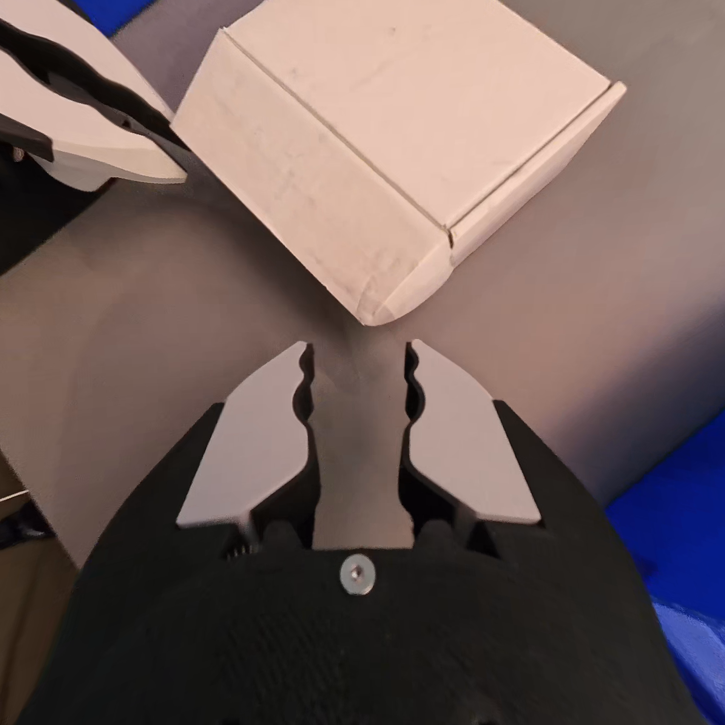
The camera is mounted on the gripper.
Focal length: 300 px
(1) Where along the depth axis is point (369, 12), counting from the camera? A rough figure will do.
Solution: 14 cm
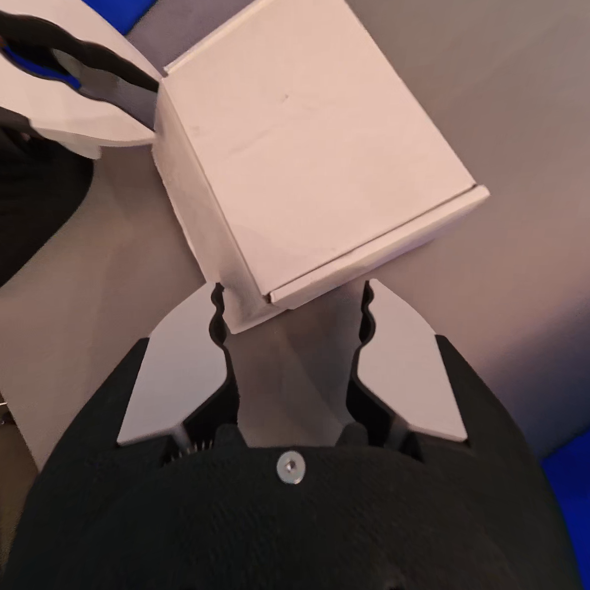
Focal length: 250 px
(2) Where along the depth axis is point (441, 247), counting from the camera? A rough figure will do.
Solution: 15 cm
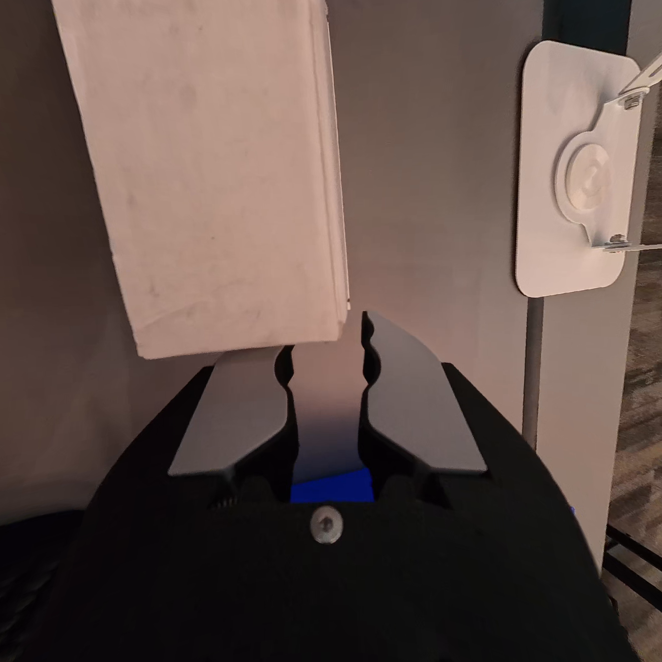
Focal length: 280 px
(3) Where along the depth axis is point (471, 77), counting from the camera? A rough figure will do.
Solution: 23 cm
